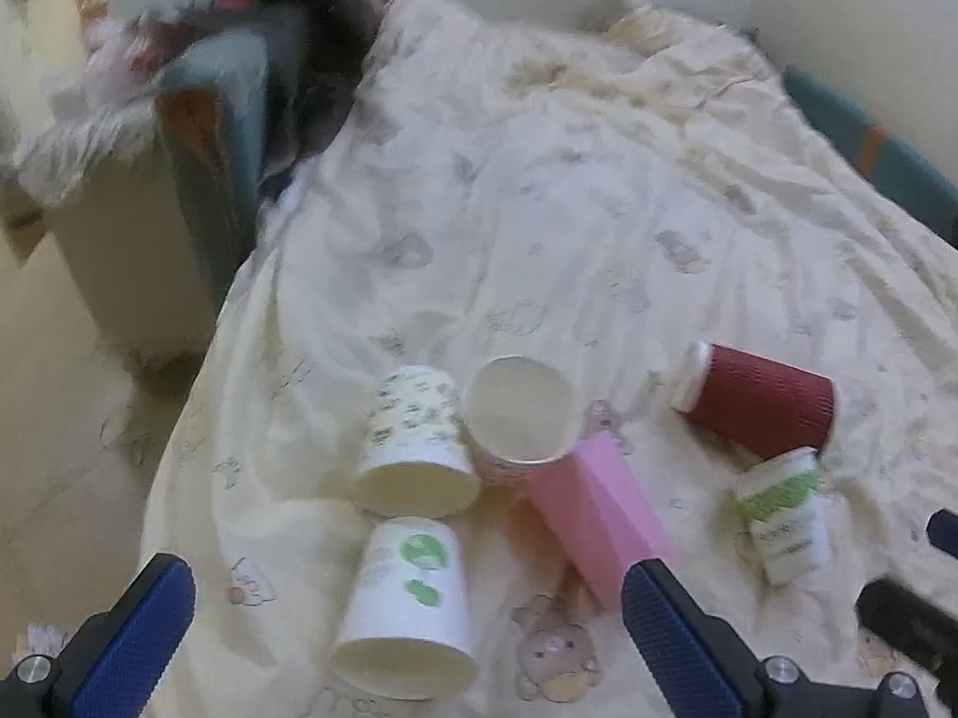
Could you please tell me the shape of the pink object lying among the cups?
Long and box-like
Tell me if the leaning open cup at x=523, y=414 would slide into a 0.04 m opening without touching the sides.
no
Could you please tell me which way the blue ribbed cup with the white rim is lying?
The ribbed cup with the white rim is dark red rather than blue, and it is lying on its side.
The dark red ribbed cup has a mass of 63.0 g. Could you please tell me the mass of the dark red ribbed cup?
63.0 g
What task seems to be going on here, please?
Picking up or sorting cups
